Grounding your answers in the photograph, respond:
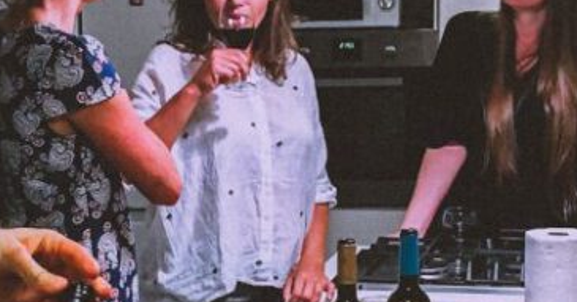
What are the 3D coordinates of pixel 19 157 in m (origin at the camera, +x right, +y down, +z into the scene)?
(-0.50, 0.01, 2.13)

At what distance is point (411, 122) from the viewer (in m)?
3.80

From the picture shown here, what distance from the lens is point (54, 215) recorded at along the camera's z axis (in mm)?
2128

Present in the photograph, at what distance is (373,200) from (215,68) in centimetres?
134

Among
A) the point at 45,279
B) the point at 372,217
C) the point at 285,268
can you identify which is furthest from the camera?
the point at 372,217

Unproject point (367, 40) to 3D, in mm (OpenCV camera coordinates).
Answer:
(258, -362, 3755)

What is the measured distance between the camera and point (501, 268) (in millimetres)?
2490

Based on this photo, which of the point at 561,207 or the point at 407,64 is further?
the point at 407,64

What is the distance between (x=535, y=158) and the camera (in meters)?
2.95

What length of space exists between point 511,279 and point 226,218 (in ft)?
2.33

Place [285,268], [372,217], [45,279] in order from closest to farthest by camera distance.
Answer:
[45,279] → [285,268] → [372,217]

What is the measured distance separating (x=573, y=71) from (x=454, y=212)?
0.58 m

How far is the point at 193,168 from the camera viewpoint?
273 cm

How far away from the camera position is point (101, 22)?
3988 mm

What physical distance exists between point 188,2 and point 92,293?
64.0 inches

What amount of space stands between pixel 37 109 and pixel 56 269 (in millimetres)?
812

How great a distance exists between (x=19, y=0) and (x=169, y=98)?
546 millimetres

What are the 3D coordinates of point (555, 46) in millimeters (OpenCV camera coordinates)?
(689, -269, 2965)

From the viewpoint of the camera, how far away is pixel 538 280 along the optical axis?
207 cm

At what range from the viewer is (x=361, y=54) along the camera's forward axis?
3.76 meters

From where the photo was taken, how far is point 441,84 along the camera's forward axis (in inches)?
122

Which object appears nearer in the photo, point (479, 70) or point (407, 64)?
point (479, 70)
